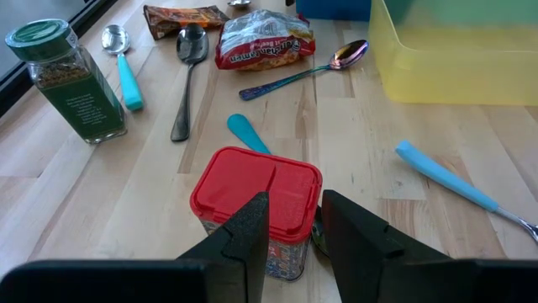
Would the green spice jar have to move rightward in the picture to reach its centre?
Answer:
Yes
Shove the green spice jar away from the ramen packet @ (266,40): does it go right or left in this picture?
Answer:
Left
